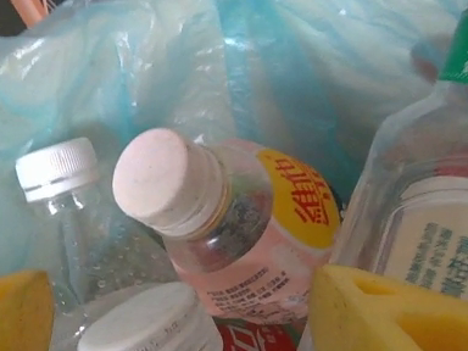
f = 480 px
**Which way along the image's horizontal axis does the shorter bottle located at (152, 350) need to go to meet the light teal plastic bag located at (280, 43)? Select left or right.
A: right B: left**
A

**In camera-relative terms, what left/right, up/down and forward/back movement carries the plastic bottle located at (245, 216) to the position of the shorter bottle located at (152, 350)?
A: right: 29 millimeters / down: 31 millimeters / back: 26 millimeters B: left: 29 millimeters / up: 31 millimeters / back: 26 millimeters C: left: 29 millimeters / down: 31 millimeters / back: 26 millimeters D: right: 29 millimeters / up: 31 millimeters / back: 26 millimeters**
C

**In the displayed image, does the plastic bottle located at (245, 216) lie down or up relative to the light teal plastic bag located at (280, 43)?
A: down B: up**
A

